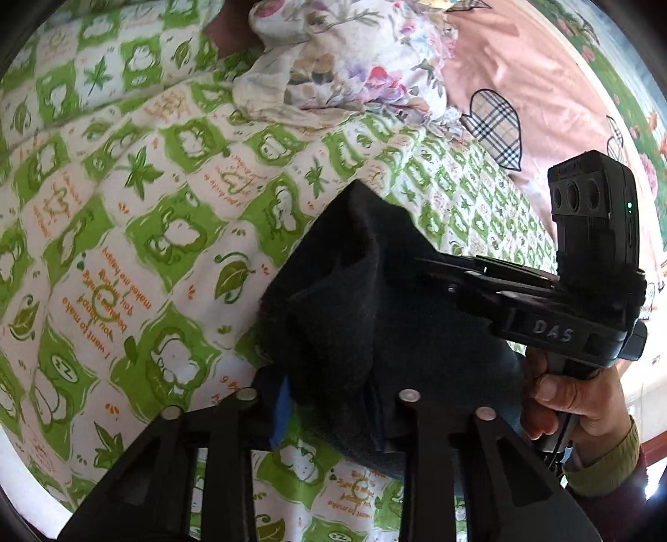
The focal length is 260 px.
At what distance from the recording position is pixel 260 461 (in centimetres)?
9.0

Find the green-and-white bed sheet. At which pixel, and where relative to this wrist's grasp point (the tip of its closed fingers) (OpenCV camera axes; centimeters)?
[146,217], offset (-8.5, -6.4, -3.5)

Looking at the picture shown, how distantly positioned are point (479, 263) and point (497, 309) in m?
0.078

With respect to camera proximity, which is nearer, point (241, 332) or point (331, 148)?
point (241, 332)

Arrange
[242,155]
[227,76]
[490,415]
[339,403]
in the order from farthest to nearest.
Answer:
[227,76] → [242,155] → [339,403] → [490,415]

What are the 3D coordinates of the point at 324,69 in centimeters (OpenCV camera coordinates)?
(-0.3, -18.7, 17.2)

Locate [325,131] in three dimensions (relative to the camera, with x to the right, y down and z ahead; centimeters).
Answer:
(-0.2, -12.1, 18.4)

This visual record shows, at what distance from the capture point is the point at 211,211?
118 mm

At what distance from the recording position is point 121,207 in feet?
0.283

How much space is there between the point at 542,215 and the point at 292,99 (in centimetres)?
59.2

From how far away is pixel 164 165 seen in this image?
10.8 cm

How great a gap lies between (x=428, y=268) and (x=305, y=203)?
81mm

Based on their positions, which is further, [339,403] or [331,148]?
[331,148]

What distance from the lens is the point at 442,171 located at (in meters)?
0.295

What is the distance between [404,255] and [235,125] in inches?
5.67

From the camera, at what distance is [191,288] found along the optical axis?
9.8 centimetres

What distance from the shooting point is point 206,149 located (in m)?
0.128

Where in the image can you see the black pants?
(375, 317)

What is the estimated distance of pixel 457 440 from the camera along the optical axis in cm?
6.1

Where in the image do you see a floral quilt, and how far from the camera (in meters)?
[354,63], 0.175 meters
